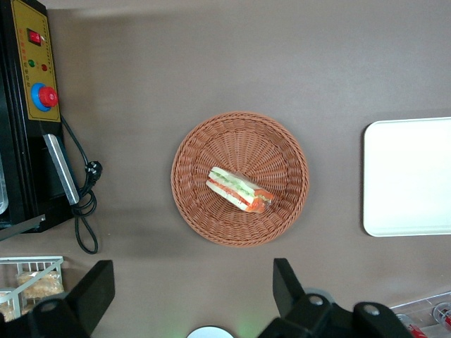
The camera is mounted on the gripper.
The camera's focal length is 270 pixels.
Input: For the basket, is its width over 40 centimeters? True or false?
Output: false
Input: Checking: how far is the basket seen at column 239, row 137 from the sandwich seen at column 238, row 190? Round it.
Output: approx 14 centimeters
